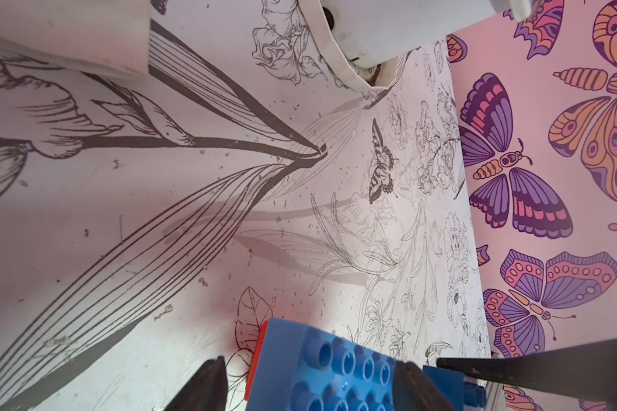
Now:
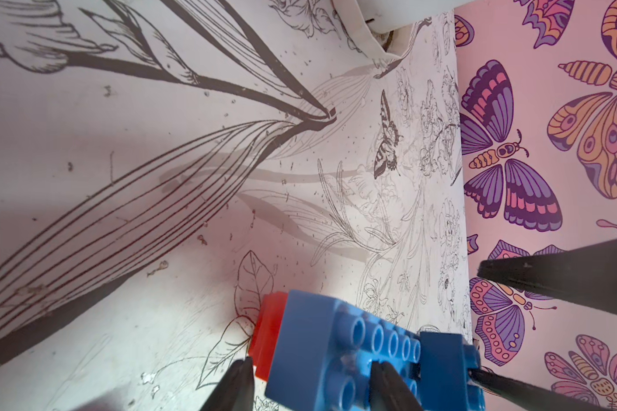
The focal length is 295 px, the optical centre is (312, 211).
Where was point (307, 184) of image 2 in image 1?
[301, 218]
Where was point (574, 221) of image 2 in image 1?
[585, 226]
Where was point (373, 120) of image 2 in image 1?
[365, 148]
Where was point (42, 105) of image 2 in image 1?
[63, 184]
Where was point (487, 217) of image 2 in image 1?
[495, 227]
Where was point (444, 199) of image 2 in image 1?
[448, 213]
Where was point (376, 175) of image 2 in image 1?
[372, 201]
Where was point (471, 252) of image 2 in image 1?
[482, 262]
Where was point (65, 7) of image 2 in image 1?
[80, 101]
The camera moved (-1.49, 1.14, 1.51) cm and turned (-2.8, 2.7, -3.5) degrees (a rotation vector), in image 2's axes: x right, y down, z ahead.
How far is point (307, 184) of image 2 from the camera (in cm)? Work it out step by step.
In image 1: (301, 218)
Lens distortion: small
Corrected for the turn = (301, 218) rotated by (2.8, -2.7, 3.5) degrees = (287, 202)
Disparity in x = 287 - 307 = -20 px
Pixels from centre = 287 - 312 = -25 px
Depth = (focal length * move right - pixels from centre * move ahead) / disparity = (295 * (-1.49) - (-25) * 1.51) / (-20) = (-439.55 - (-37.75)) / (-20) = -401.8 / (-20) = 20.1 cm
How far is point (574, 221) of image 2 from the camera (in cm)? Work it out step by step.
In image 1: (585, 226)
Lens distortion: small
Corrected for the turn = (585, 226) rotated by (2.8, -2.7, 3.5) degrees = (559, 227)
Disparity in x = 559 - 574 = -15 px
Pixels from centre = 559 - 312 = 247 px
Depth = (focal length * move right - pixels from centre * move ahead) / disparity = (295 * (-1.49) - 247 * 1.51) / (-15) = (-439.55 - 372.97) / (-15) = -812.52 / (-15) = 54.2 cm
